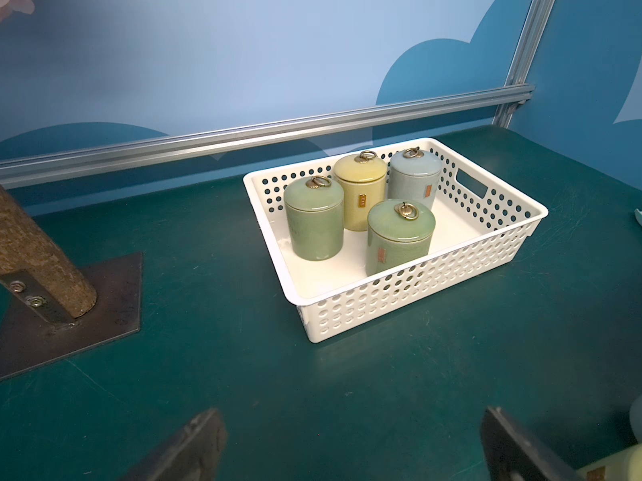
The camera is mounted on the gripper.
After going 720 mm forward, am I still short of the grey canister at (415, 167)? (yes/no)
No.
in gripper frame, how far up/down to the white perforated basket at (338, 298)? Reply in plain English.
Move 56 mm down.
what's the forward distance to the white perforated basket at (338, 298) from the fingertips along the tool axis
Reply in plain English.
Around 150 mm forward.
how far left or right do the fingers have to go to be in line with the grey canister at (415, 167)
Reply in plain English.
Should be 92 mm to the right.
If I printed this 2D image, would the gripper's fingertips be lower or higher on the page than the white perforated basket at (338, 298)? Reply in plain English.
In the 2D image, the gripper's fingertips appear lower than the white perforated basket at (338, 298).
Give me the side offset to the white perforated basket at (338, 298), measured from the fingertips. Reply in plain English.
It comes to 14 mm to the left.
